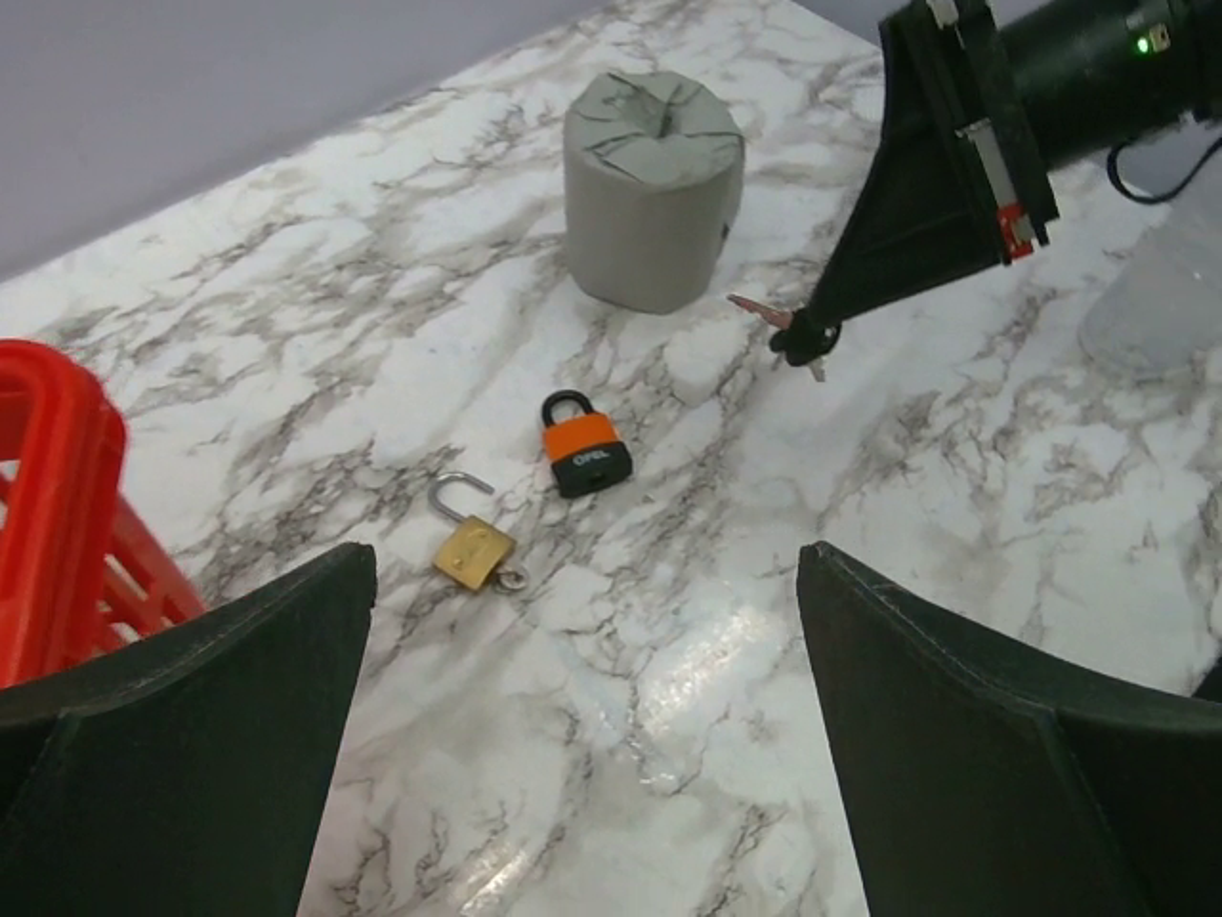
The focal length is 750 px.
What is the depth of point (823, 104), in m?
0.648
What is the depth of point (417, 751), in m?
0.368
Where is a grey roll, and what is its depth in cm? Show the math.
Position in the image: (655, 151)
Edges: (653, 73), (653, 312)
Apparent size = 312 − 73 = 239 px
Actual size ≈ 14.6 cm
Distance from the camera = focal length × actual size ÷ apparent size = 750 × 14.6 ÷ 239 = 45.8 cm
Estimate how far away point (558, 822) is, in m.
0.353
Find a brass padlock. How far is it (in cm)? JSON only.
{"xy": [472, 554], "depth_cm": 41.1}
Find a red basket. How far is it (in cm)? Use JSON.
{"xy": [90, 583], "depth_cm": 17.5}
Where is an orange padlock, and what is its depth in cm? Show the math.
Position in the image: (587, 457)
Edges: (546, 452), (613, 429)
Apparent size = √((613 − 546)² + (452 − 429)²) = 71 px
Actual size ≈ 4.2 cm
Distance from the camera = focal length × actual size ÷ apparent size = 750 × 4.2 ÷ 71 = 44.4 cm
